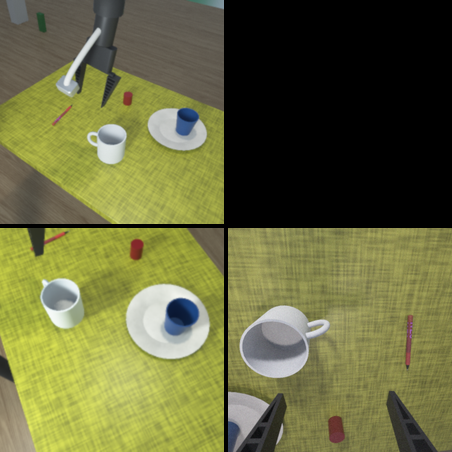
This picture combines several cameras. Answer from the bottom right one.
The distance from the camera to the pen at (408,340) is 33.4cm.
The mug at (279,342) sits 30.2cm from the camera.
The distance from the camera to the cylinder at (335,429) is 36.6cm.
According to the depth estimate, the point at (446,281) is 30.5cm from the camera.
